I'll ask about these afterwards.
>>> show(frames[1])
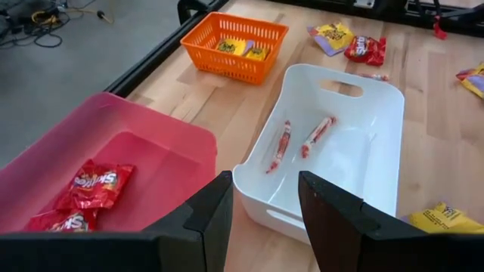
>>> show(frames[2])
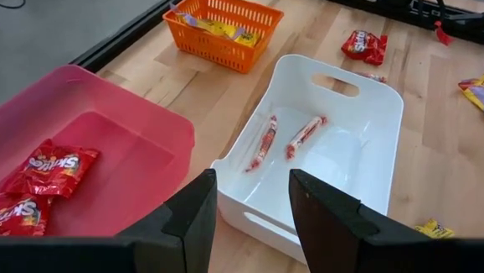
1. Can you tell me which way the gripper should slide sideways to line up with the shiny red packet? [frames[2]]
right
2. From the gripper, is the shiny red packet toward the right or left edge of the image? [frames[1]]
left
